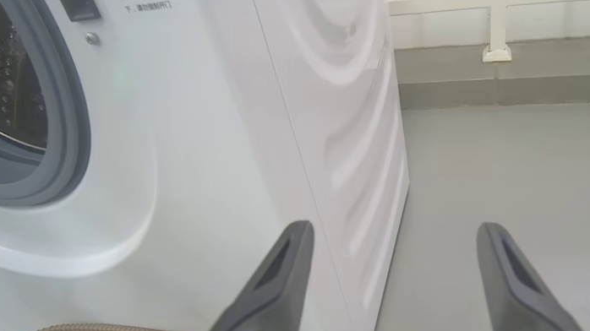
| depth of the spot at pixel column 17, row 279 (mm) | 520 |
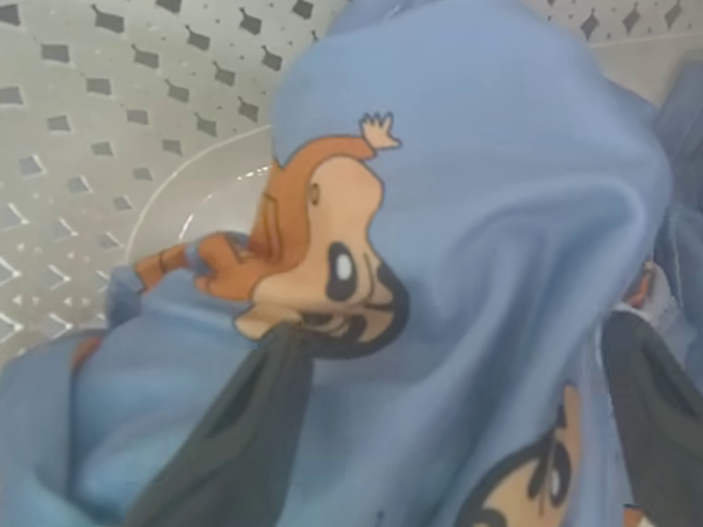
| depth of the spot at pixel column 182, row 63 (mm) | 162 |
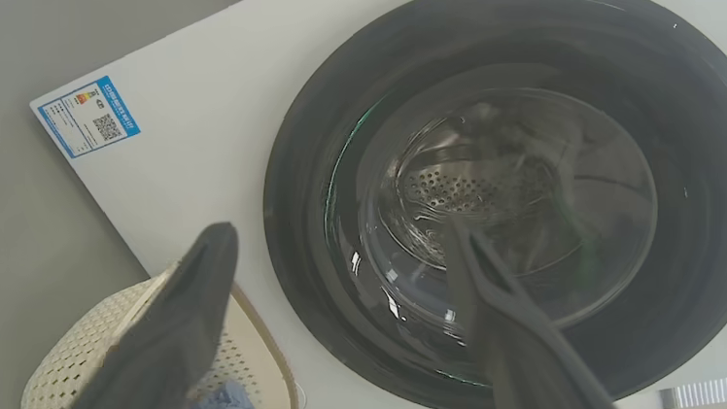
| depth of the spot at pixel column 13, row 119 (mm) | 523 |
